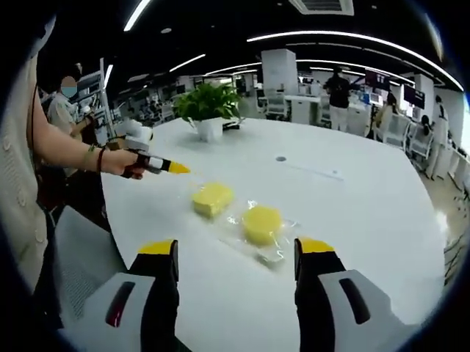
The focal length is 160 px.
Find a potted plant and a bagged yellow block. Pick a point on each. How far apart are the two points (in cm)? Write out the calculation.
Potted plant: at (203, 108), depth ~ 66.6 cm
Bagged yellow block: at (214, 197), depth ~ 37.3 cm
Offset in the image plane ~ 37.8 cm
Depth offset = 66.6 - 37.3 = 29.3 cm
Straight-line distance = sqrt(offset in the image plane**2 + depth offset**2) = sqrt(37.8**2 + 29.3**2) = 47.8 cm
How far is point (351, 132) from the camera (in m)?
2.236
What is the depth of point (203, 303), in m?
0.187
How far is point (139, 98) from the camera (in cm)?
465.3
